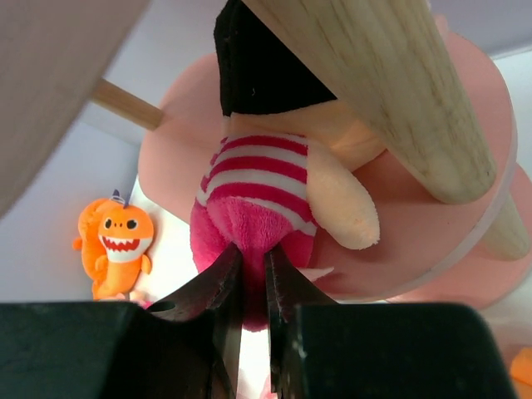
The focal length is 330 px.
The distance from the camera to the doll @ (260, 179) is 14.0 cm.
The camera is separated from the wooden post @ (374, 91) by 8.3 cm.
The surface at (418, 109) appears at a camera distance of 9.0 cm.
The distance from the doll @ (260, 179) to the wooden post @ (374, 91) is 6.7 cm.
